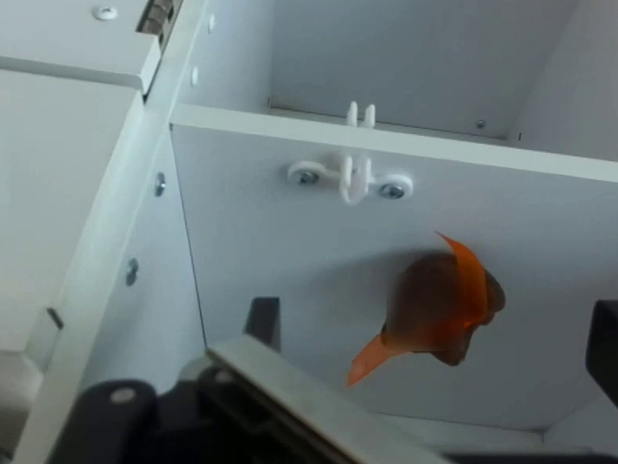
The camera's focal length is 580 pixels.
Compare the depth of point [486, 396] and the brown toy located at [427, 306]. Which is farther? -> point [486, 396]
How much distance separates the camera from point [441, 293], in centimetres? Round it. -> 22 centimetres
Which lies at a shorter distance from the camera: point [288, 113] or point [386, 166]? -> point [386, 166]
Need depth of point [135, 315] from the camera. Answer in centimetres. Round it. -> 18 centimetres
Check whether the distance from the camera to point [202, 53] is below 10 centimetres. -> no
Give the depth of point [116, 389] relative to the camera. Answer in centimetres. Round it. -> 10 centimetres
What is the direct line distance between the brown toy located at [427, 306] and point [486, 396], in centimetres? Round it. -> 17 centimetres
